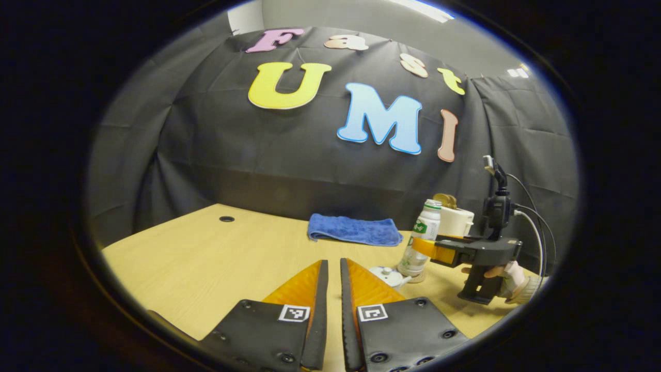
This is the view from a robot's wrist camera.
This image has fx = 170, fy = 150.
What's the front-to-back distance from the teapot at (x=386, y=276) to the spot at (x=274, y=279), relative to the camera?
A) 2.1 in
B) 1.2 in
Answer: A
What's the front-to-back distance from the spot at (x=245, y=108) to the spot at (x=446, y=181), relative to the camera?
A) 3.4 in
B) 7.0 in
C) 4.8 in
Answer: C
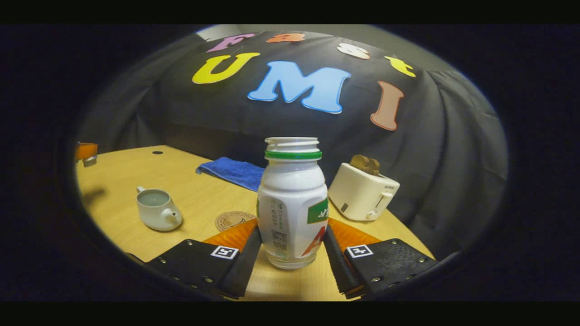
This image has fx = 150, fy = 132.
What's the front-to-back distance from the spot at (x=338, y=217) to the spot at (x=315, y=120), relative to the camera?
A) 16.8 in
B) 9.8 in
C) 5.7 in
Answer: C
